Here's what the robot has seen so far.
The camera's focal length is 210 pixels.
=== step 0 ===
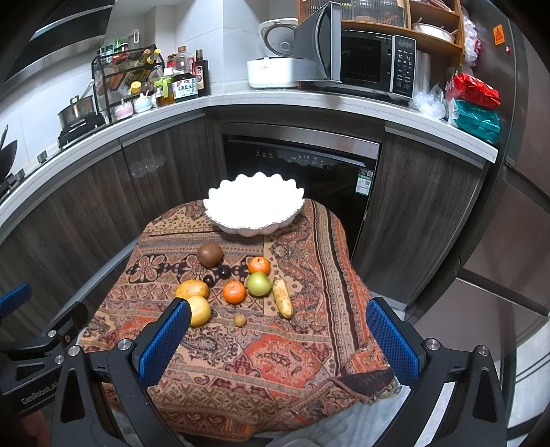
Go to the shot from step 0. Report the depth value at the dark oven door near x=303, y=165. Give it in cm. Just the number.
68.1
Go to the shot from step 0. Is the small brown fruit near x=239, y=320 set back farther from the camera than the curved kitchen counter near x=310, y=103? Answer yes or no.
no
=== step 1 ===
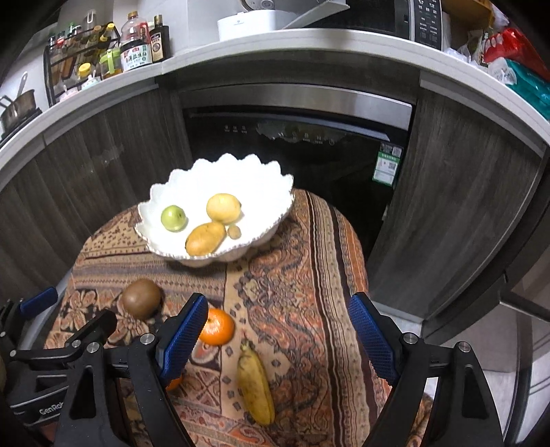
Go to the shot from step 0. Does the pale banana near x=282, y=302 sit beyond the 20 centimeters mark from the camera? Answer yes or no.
yes
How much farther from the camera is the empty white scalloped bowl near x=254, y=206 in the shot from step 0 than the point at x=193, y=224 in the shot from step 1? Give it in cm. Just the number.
26.4
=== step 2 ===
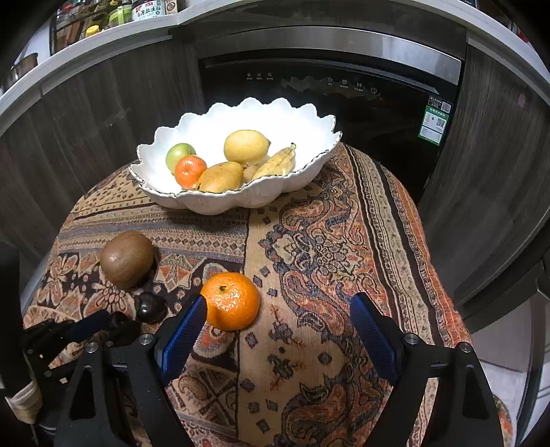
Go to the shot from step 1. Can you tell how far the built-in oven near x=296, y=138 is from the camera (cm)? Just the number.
42.5
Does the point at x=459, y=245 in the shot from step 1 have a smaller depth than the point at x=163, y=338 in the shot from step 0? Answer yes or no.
no
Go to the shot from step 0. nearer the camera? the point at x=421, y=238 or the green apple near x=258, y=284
green apple near x=258, y=284
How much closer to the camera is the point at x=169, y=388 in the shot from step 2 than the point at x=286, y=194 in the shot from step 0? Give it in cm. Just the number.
51.8
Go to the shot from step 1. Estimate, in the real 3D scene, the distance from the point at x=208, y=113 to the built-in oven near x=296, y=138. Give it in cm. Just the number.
26.5
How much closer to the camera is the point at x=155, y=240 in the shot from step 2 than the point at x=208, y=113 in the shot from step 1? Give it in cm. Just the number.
25.8
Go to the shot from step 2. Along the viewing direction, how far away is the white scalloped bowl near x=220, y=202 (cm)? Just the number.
18.7
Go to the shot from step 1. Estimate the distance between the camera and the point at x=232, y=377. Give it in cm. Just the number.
20.7
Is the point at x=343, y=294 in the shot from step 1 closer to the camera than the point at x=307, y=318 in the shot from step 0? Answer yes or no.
yes
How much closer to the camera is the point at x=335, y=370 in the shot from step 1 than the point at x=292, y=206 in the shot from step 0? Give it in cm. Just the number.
39.3
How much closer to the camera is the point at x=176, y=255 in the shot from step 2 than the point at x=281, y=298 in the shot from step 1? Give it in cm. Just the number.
7.2
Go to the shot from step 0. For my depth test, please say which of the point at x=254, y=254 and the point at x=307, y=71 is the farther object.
point at x=307, y=71
